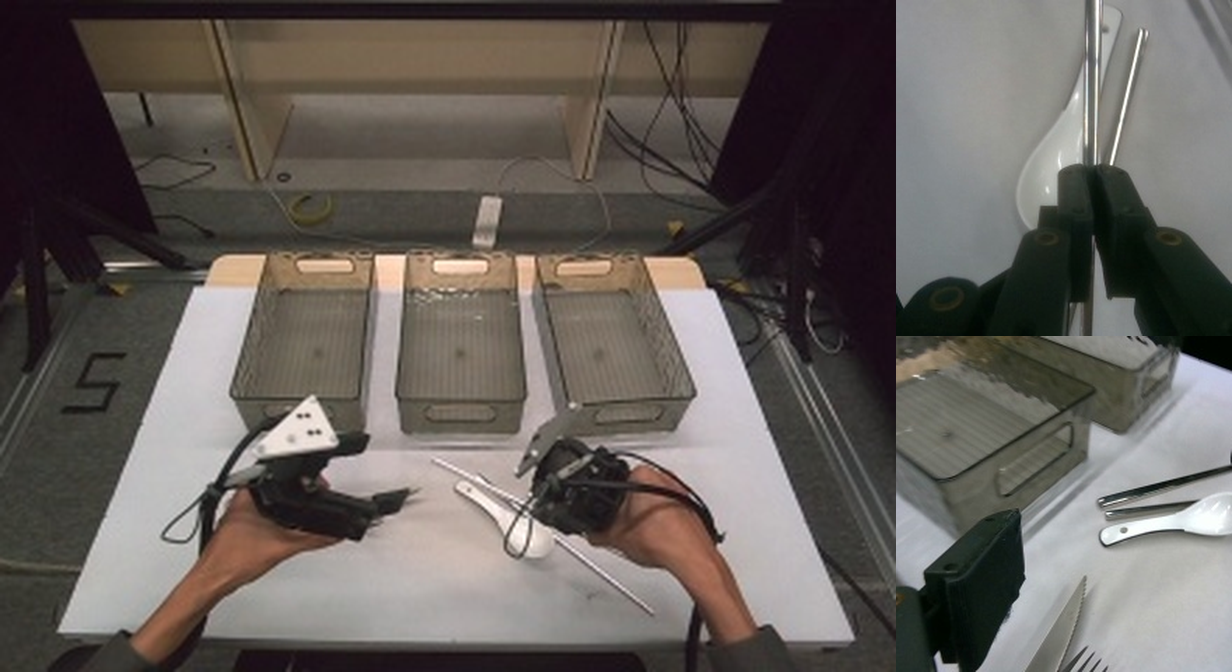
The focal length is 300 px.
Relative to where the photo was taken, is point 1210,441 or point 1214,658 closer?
point 1214,658

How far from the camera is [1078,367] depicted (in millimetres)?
316

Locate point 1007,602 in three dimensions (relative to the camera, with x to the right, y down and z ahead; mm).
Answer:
(-15, 28, 88)

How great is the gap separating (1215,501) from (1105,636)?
152mm

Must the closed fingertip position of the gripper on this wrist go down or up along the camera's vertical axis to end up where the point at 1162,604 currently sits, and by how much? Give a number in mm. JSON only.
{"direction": "down", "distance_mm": 66}

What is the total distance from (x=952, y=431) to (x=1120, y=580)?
0.235m

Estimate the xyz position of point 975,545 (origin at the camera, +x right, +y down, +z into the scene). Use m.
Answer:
(-0.021, 0.010, 0.079)

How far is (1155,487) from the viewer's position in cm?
28.4

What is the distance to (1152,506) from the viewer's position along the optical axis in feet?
0.884

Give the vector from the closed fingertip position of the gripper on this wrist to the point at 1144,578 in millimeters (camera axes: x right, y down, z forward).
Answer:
(35, 50, 116)

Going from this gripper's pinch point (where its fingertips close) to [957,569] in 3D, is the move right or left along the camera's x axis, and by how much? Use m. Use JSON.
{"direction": "left", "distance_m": 0.050}

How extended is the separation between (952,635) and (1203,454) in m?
0.321

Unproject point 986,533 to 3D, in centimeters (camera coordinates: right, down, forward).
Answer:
(-2.0, 0.8, 8.5)

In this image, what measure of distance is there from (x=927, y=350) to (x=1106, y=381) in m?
0.239

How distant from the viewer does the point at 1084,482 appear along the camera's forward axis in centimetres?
29.3

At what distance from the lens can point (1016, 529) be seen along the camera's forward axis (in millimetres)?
95

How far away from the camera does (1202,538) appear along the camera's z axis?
9.82 inches

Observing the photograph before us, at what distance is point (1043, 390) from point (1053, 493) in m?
0.105

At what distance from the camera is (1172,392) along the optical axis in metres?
0.407

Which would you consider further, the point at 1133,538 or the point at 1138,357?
the point at 1138,357

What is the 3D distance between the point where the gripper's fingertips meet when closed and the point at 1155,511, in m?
0.167

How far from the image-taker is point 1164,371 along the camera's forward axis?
1.163ft

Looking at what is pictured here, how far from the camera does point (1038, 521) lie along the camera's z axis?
0.263m

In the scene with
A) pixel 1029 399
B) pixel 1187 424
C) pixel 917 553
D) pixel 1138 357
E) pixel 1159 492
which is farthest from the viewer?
pixel 1138 357

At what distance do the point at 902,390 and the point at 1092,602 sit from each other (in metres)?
0.340

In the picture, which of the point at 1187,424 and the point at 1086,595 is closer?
the point at 1086,595

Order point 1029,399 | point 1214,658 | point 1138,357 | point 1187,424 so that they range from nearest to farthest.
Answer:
1. point 1214,658
2. point 1029,399
3. point 1187,424
4. point 1138,357
